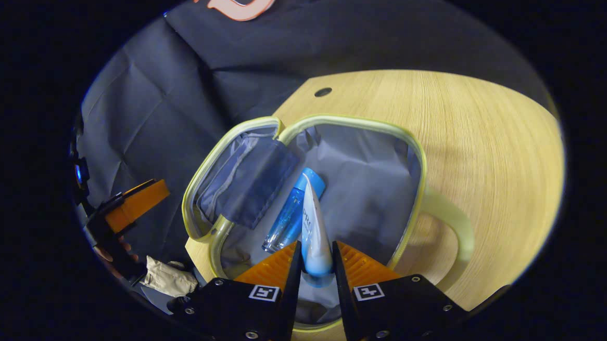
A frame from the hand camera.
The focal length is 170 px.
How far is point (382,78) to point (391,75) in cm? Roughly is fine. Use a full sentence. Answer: From point (382,78) to point (391,75) it is 3 cm.
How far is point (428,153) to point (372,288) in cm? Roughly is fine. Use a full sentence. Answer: From point (428,153) to point (372,288) it is 21 cm.
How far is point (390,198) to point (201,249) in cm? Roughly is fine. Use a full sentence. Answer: From point (390,198) to point (201,249) it is 41 cm.
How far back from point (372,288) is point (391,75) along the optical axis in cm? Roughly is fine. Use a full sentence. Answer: Compared with point (372,288), point (391,75) is farther from the lens by 26 cm.
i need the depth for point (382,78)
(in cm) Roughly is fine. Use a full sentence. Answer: From where the picture was taken, point (382,78) is about 32 cm away.
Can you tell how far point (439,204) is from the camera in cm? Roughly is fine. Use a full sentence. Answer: Seen from the camera, point (439,204) lies at a depth of 15 cm.
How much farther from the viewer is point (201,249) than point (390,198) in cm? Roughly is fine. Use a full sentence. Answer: Seen from the camera, point (201,249) lies further off than point (390,198) by about 12 cm.
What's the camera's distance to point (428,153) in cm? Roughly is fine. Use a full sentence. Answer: Along the camera's viewing axis, point (428,153) is 19 cm out.
